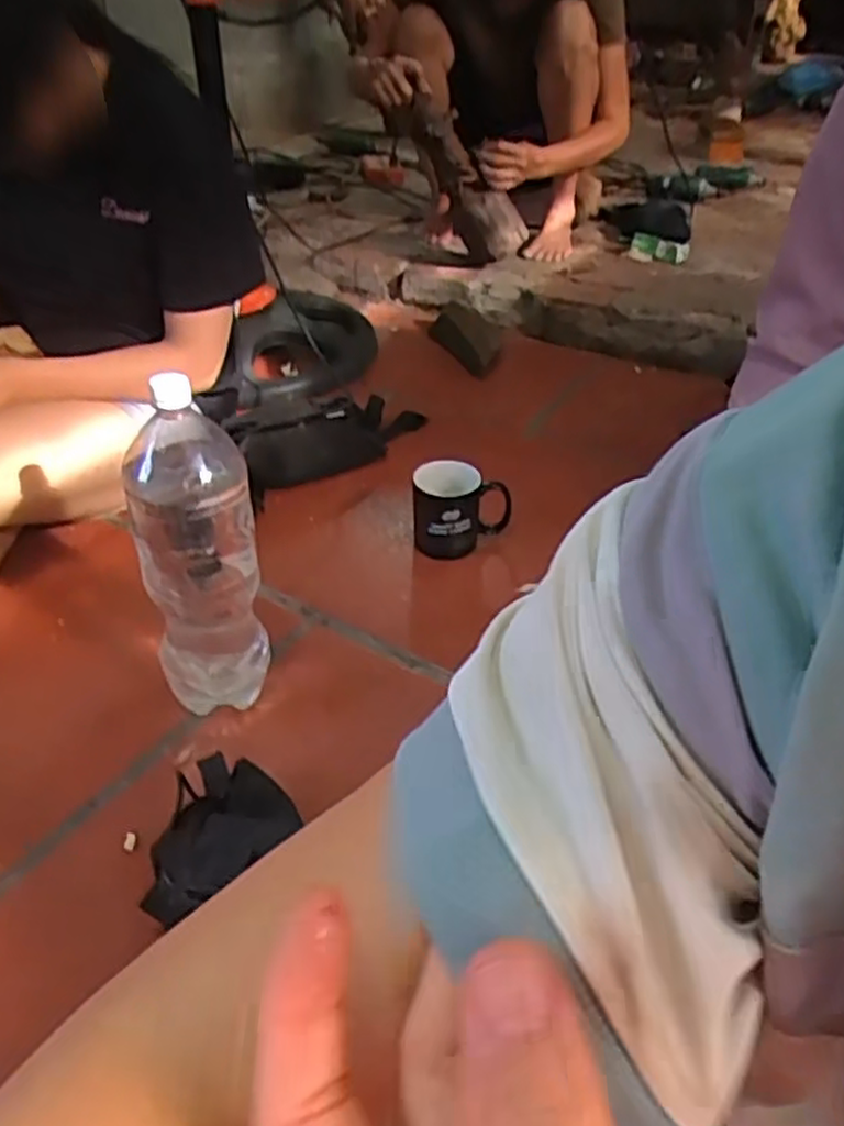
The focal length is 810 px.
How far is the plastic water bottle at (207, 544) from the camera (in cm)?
73.4
